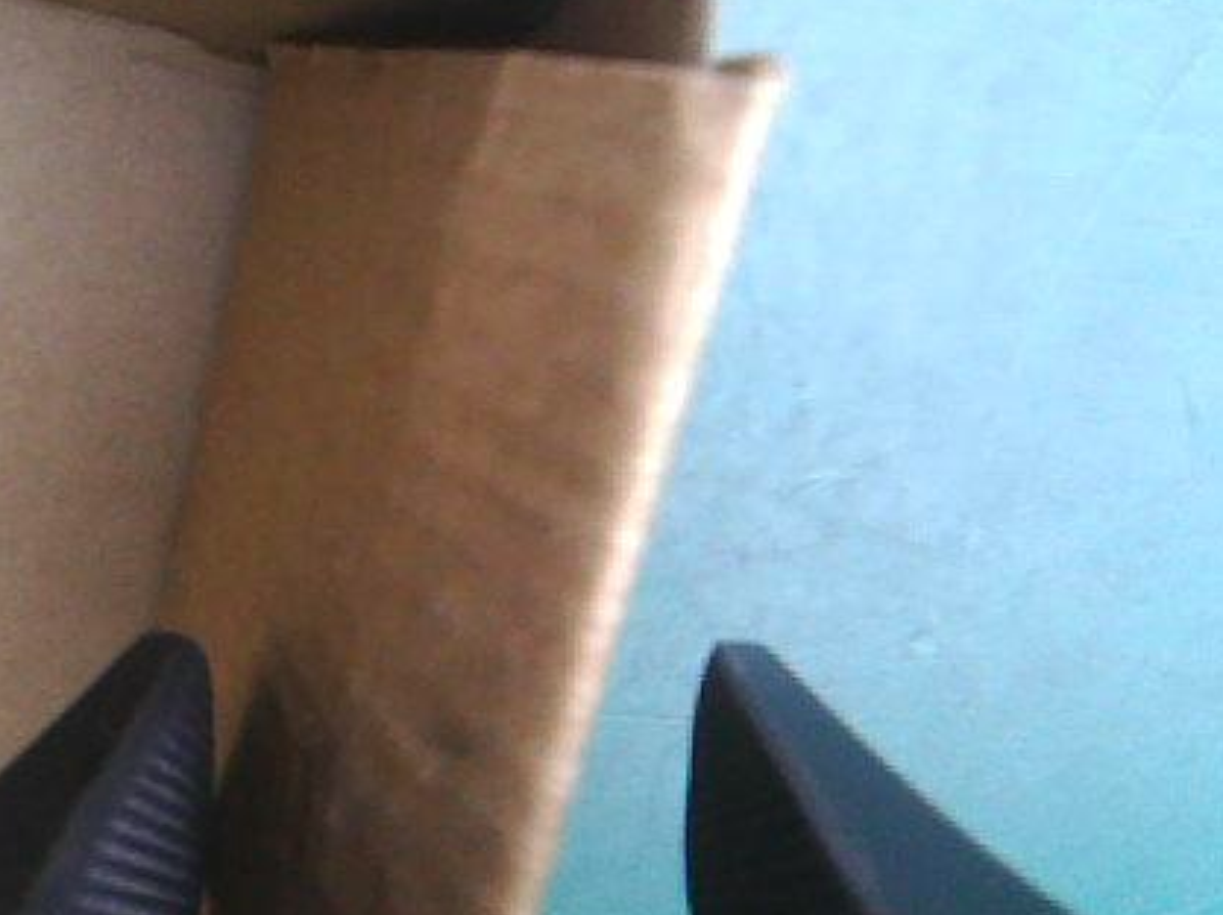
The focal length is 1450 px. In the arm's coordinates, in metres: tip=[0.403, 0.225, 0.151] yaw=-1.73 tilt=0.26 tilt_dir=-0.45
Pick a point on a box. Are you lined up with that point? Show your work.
Box: at (109, 180)
Going straight down, the gripper lands at: (453, 741)
Gap right in the picture ≈ -0.038 m
Gap up in the picture ≈ 0.047 m
Picture right, in the arm's axes = (cos(yaw), sin(yaw)) = (cos(-1.73), sin(-1.73)) = (-0.159, -0.987)
Picture up, in the arm's axes = (-sin(yaw), cos(yaw)) = (0.987, -0.159)
Move = gap right · picture right + gap up · picture up = -0.038 · (-0.159, -0.987) + 0.047 · (0.987, -0.159) = (0.052, 0.030) m
Target = tip + move = (0.403, 0.225) + (0.052, 0.030) = (0.455, 0.255) m
Length of the move = √(0.052² + 0.030²) = 0.060 m
Lined up (within 0.02 m)? 0.060 ≥ 0.02, so no
